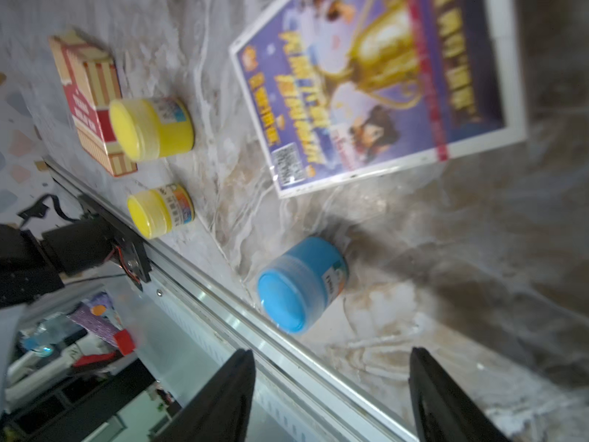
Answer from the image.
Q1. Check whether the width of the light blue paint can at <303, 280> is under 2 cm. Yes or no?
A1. no

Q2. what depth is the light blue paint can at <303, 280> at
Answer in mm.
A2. 108 mm

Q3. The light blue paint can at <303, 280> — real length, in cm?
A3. 4.3 cm

